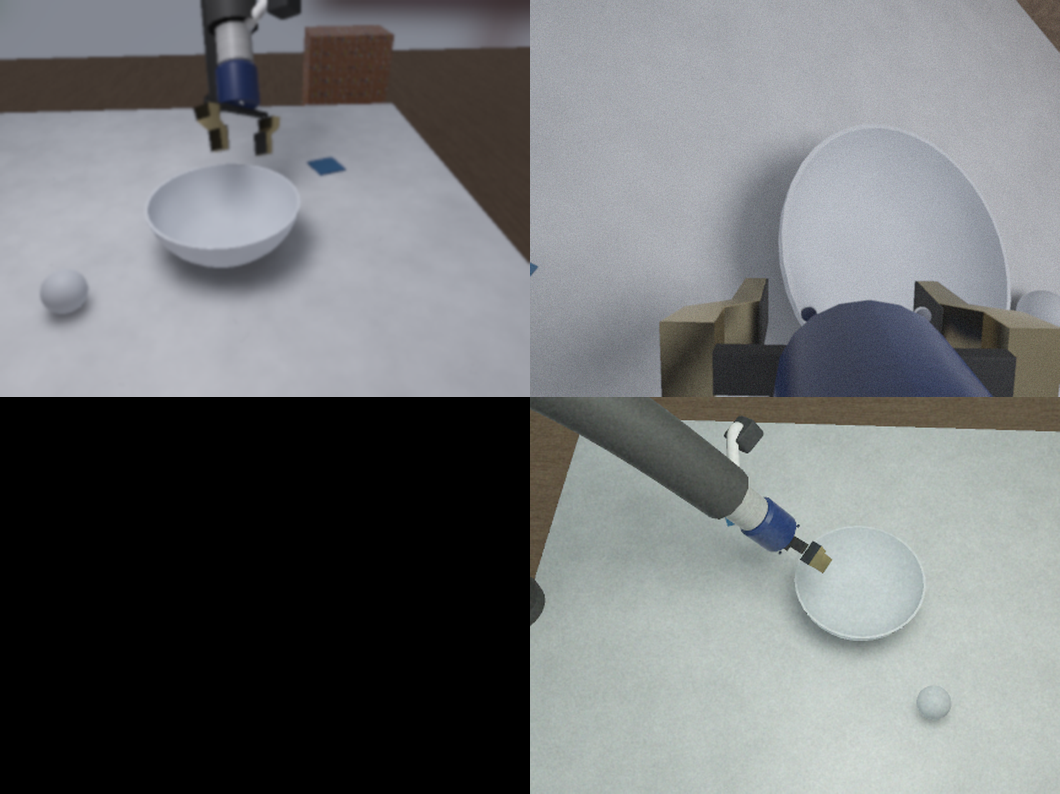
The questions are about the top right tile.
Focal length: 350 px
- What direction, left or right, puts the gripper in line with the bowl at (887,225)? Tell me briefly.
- That's right.
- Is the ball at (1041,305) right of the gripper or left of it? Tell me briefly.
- Right, that's it.
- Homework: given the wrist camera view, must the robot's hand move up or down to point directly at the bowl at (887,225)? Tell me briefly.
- Up, in the image.
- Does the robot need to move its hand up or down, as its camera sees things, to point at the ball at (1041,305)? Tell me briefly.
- Looks like down.
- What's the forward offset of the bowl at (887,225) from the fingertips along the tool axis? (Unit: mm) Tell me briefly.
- Something like 128 mm.
